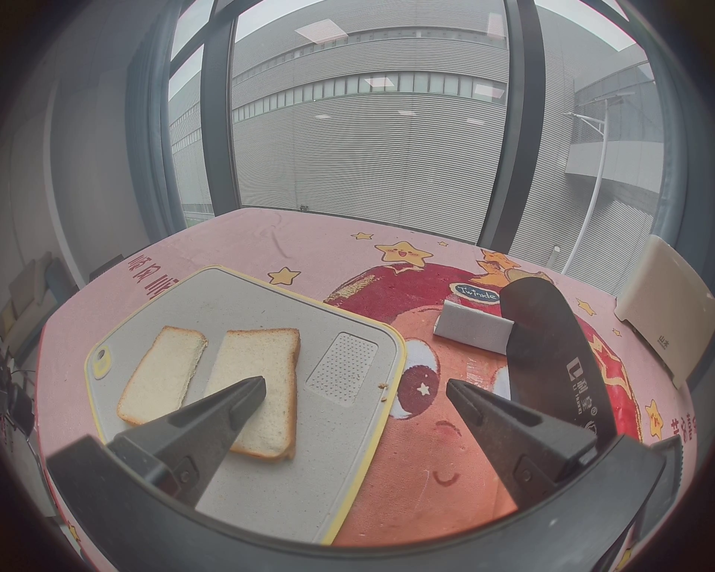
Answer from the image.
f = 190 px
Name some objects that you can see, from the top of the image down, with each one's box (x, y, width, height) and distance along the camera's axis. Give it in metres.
- small white box: [434, 300, 80, 55], 0.134 m
- white bread slice: [204, 328, 96, 132], 0.075 m

